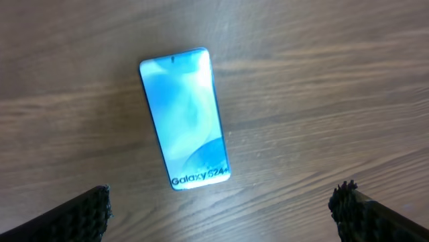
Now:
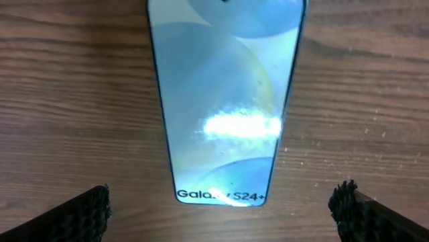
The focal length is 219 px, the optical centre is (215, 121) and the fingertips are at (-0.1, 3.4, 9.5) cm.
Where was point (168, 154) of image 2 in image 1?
[160, 151]
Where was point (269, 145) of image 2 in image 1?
[217, 129]
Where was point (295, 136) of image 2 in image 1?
[232, 123]
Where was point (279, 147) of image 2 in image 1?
[224, 132]
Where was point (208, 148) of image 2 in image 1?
[184, 139]
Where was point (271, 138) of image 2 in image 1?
[217, 125]
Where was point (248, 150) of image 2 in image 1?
[206, 136]
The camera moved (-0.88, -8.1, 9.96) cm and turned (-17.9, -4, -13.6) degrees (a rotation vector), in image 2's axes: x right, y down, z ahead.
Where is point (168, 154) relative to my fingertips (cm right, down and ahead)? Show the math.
In image 1: (160, 151)
Lens distortion: small
Without the rotation = (160, 151) rotated by (17.9, 4, 13.6) degrees = (178, 71)
Parallax in y = 71 - 154 = -83 px
Pixels from centre = 71 - 121 = -50 px
Depth = (focal length · move down - pixels from centre · move ahead) / parallax = (219 · (-8.1) - (-50) · 9.96) / (-83) = (-1773.9 - (-498)) / (-83) = -1275.9 / (-83) = 15.4 cm
Right of the camera = (x - centre x) · depth / focal length = (168 - 215) · 15.4 / 219 = -3.3 cm
Down from the camera = (y - centre y) · depth / focal length = (154 - 121) · 15.4 / 219 = 2.3 cm
From the fingertips = (right, down, depth) - fingertips = (-3.3, 2.3, 15.4) - (-0.1, 3.4, 9.5) = (-3.2, -1.1, 5.9) cm
Between the fingers? no
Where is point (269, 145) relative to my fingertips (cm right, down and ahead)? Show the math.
In image 1: (217, 129)
Lens distortion: small
Without the rotation = (217, 129) rotated by (17.9, 4, 13.6) degrees = (239, 62)
Parallax in y = 62 - 145 = -83 px
Pixels from centre = 62 - 121 = -59 px
Depth = (focal length · move down - pixels from centre · move ahead) / parallax = (219 · (-8.1) - (-59) · 9.96) / (-83) = (-1773.9 - (-587.64)) / (-83) = -1186.26 / (-83) = 14.3 cm
Right of the camera = (x - centre x) · depth / focal length = (269 - 215) · 14.3 / 219 = 3.5 cm
Down from the camera = (y - centre y) · depth / focal length = (145 - 121) · 14.3 / 219 = 1.6 cm
From the fingertips = (right, down, depth) - fingertips = (3.5, 1.6, 14.3) - (-0.1, 3.4, 9.5) = (3.6, -1.8, 4.8) cm
Between the fingers? no
